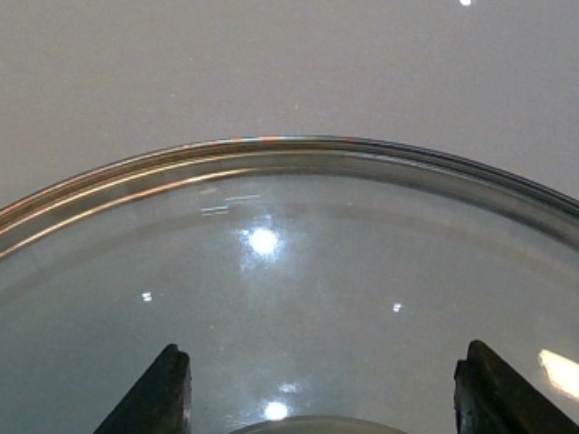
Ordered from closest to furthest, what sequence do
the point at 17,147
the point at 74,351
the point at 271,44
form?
the point at 74,351 → the point at 17,147 → the point at 271,44

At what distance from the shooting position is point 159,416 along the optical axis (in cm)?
7.8

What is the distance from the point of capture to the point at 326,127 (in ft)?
0.66

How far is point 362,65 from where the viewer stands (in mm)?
222

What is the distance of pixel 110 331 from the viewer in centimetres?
16.6

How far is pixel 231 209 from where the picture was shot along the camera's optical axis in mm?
184

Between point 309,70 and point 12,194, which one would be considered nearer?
point 12,194

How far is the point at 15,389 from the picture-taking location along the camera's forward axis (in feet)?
0.51

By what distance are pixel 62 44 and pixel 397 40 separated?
11.6 centimetres

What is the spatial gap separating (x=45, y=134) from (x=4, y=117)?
17 mm

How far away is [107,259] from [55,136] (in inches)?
2.00

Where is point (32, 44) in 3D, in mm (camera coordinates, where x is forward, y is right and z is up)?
(230, -90, 60)

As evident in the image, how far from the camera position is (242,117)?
205 mm

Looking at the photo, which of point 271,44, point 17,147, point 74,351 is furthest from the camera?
point 271,44

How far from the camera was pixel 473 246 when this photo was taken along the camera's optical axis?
179 millimetres

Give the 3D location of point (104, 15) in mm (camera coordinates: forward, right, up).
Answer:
(240, -67, 73)

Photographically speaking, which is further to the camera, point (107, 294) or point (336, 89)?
point (336, 89)

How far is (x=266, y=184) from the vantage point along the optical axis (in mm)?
187

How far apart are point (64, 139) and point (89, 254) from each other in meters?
0.04

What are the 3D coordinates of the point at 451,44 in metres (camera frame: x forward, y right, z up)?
(0.229, 0.055, 0.059)

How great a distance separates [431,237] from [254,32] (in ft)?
0.33

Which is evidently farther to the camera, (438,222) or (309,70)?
(309,70)

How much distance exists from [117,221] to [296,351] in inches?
2.35
